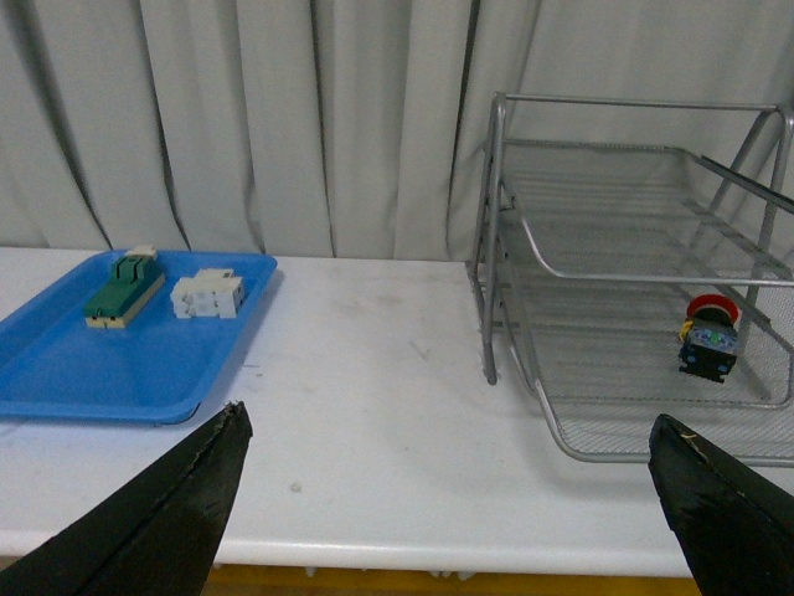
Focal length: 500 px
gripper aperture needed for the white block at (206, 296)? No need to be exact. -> About 9 centimeters.
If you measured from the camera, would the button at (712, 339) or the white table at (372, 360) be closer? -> The button.
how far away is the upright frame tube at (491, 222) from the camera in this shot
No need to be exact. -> About 51 centimeters.
